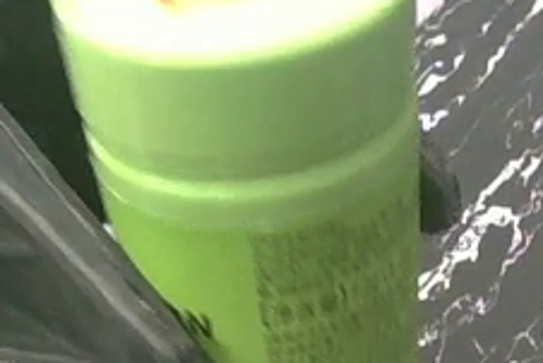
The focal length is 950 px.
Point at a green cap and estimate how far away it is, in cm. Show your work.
Position in the image: (234, 27)
Opposite edges: (68, 60), (412, 17)
Span in the image = sqrt((412 - 68)^2 + (60 - 17)^2) = 347 px
True span ≈ 4.4 cm
Distance from the camera = focal length * true span / span in the image = 950 * 4.4 / 347 = 12.0 cm
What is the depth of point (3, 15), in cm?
18.7
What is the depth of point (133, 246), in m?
0.138
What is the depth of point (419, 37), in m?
0.811
